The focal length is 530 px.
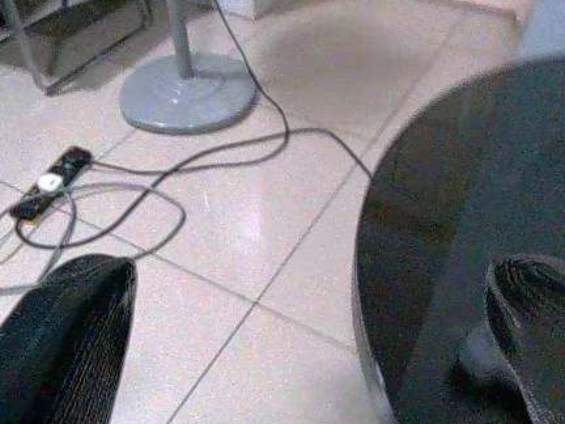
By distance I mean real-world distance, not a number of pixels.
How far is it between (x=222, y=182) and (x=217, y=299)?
311 mm

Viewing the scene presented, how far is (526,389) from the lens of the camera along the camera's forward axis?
0.296 feet

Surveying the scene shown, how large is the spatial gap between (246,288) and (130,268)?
0.89 metres

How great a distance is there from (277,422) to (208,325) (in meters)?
0.21

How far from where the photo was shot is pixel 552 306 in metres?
0.09

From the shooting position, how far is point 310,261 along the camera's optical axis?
1.02 metres

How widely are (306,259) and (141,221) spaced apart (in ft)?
1.18

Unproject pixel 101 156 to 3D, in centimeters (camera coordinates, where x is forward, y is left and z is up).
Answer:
(126.4, 43.5, 13.3)

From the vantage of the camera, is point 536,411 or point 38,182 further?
point 38,182

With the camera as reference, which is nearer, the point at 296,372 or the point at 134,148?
the point at 296,372

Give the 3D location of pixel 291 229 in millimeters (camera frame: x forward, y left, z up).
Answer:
(1077, -17, -36)

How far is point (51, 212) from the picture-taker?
1.14 metres

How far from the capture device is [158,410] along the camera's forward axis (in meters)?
0.83

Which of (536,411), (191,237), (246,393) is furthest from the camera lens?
(191,237)

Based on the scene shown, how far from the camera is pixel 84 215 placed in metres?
1.13

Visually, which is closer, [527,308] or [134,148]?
[527,308]

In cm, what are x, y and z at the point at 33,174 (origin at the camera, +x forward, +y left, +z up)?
(123.2, 58.6, 8.7)

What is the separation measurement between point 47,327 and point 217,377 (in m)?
0.84

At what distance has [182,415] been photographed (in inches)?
32.49

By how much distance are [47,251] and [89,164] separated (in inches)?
10.47

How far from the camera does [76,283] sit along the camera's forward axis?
0.260ft

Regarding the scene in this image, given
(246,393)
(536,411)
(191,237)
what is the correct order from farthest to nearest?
(191,237) > (246,393) > (536,411)

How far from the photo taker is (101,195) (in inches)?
46.04
